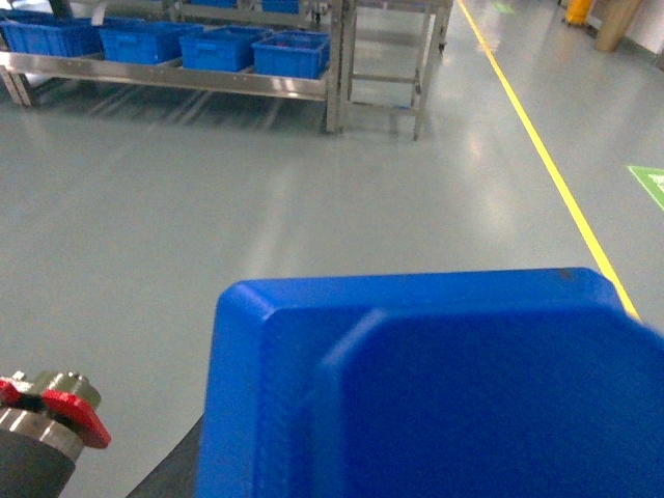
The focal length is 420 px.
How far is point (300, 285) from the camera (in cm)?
7.7
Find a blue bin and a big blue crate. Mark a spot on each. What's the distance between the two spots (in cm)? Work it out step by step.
Blue bin: pixel (294, 56), depth ~ 223.2 cm
Big blue crate: pixel (222, 49), depth ~ 227.4 cm
Offset in the image plane ~ 40.0 cm
Depth offset = 227.4 - 223.2 = 4.2 cm
Straight-line distance = sqrt(offset in the image plane**2 + depth offset**2) = sqrt(40.0**2 + 4.2**2) = 40.2 cm
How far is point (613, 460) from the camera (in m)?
0.056
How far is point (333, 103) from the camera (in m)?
2.491
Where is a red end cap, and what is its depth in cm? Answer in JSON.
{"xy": [67, 405], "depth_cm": 36.1}
